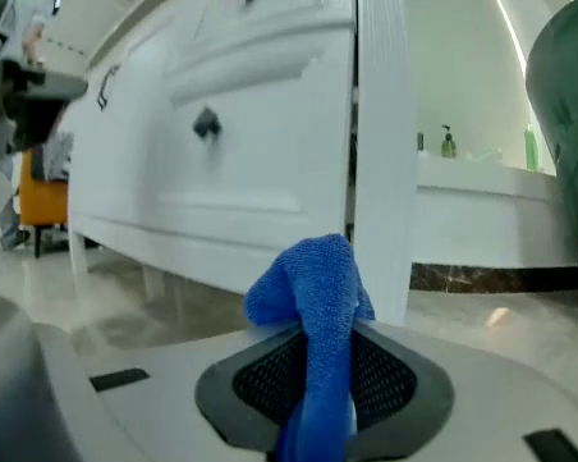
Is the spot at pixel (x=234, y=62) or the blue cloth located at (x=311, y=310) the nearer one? the blue cloth located at (x=311, y=310)
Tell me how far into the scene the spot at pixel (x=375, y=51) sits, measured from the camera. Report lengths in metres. approximately 0.126 m
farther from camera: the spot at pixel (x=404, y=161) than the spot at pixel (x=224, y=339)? yes
